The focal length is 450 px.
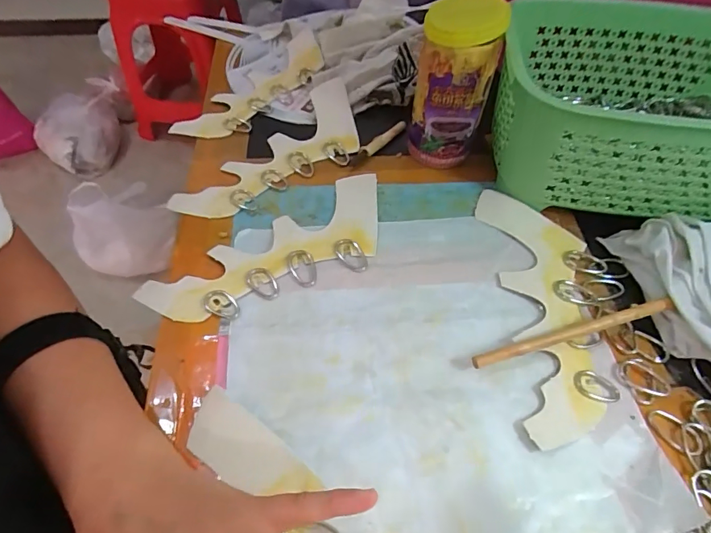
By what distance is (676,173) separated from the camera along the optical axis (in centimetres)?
33.9

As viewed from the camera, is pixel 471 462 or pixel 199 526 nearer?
pixel 199 526

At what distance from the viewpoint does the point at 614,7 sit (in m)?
0.421

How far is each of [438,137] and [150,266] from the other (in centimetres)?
100.8

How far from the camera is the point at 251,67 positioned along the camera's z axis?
0.537 metres

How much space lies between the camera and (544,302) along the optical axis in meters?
0.341

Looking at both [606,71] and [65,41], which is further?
[65,41]

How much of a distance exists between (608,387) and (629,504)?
72mm

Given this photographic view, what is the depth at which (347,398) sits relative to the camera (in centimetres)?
29.3

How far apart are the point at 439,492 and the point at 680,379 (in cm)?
19.5

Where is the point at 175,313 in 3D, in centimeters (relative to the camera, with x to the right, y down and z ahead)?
(-13.4, 3.5, 33.1)

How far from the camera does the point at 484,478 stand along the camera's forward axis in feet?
0.871

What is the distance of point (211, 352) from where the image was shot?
314mm

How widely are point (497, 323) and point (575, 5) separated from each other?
316 mm

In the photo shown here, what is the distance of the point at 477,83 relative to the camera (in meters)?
0.368

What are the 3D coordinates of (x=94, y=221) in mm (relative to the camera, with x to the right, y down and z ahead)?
(-667, -114, 1139)

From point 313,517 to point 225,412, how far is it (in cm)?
9.6

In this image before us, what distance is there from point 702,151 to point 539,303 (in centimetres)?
15.6

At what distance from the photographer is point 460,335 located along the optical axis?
0.326 m

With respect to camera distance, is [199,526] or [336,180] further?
[336,180]

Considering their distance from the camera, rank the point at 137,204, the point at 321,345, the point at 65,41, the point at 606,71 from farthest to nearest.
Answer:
the point at 65,41
the point at 137,204
the point at 606,71
the point at 321,345

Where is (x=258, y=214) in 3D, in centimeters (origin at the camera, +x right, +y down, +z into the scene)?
(-8.7, -4.6, 39.8)

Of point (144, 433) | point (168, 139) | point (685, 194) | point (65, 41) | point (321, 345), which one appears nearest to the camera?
point (144, 433)
